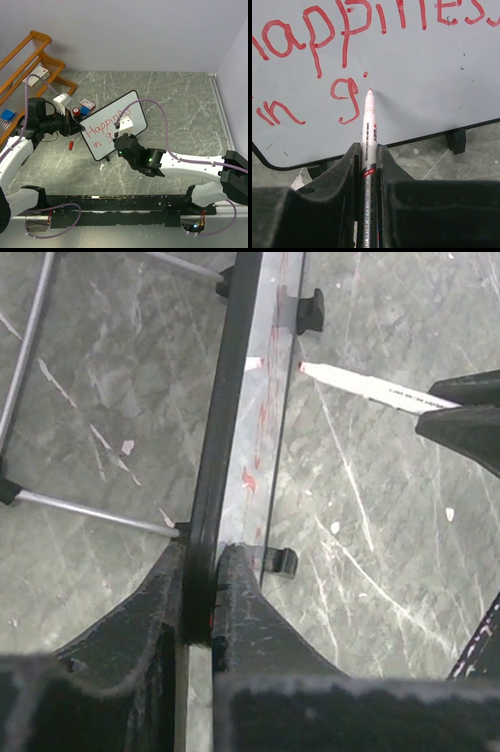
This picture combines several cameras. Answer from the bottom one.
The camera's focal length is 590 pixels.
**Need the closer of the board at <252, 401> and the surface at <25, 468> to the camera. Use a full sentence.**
Weighing the board at <252, 401> against the surface at <25, 468> for camera distance, the nearer is the board at <252, 401>.

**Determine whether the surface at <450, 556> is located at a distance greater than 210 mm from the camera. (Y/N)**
Y

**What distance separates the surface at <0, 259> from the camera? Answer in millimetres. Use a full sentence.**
The range from the camera to the surface at <0, 259> is 289 mm.

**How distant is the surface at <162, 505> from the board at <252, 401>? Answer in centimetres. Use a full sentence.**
Going straight from the board at <252, 401> to the surface at <162, 505> covers 16.6 cm.

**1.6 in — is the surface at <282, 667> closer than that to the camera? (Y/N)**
N

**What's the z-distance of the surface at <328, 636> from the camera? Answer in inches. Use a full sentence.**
The distance from the camera to the surface at <328, 636> is 14.1 in.

